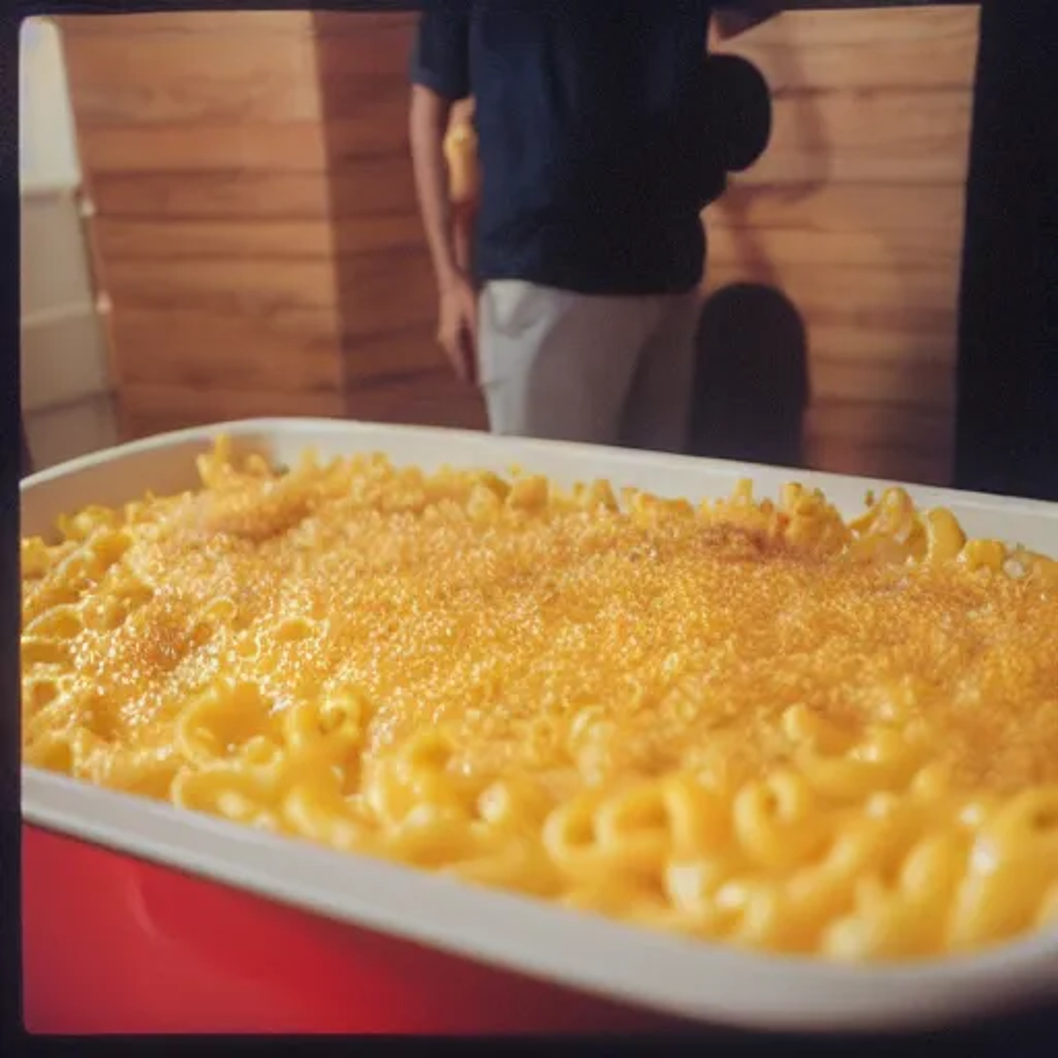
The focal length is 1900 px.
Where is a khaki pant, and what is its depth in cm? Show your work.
Location: (587, 364)
Edges: (480, 348), (693, 381)
Size in pixels = sqrt((693 - 480)**2 + (381 - 348)**2) = 216 px
Real size ~ 36.0 cm
Depth = focal length * real size / size in pixels = 1900 * 36.0 / 216 = 316.7 cm
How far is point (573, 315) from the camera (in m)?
3.091
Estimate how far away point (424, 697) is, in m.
2.440
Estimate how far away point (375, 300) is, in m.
3.449
